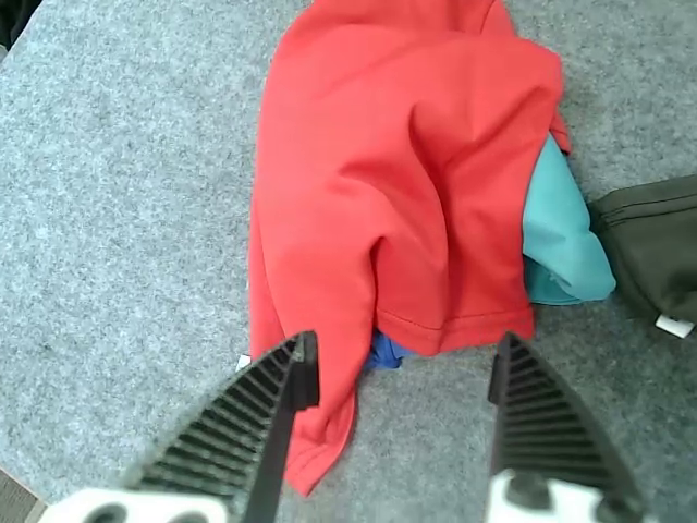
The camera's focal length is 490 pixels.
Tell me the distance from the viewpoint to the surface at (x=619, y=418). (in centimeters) 26.3 cm
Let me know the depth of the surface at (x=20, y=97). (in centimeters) 35.9 cm
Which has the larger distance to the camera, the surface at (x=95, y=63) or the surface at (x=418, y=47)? The surface at (x=95, y=63)
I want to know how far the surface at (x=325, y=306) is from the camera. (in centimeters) 23.5 cm
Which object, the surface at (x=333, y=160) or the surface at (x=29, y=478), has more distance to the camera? The surface at (x=29, y=478)
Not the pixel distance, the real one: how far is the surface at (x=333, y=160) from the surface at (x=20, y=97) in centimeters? 28.4 cm
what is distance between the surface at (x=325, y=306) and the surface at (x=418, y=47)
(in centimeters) 13.2 cm
